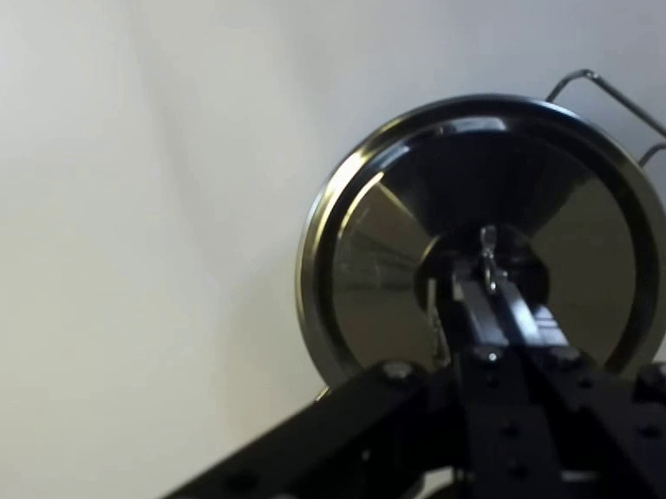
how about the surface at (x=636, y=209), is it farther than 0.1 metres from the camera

yep

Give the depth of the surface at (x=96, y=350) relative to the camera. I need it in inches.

9.0 inches

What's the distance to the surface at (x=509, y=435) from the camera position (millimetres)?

95 millimetres

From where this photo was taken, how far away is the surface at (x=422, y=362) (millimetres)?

183 millimetres

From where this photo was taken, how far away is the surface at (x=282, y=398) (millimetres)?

223 millimetres

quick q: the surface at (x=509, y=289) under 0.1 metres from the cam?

nope

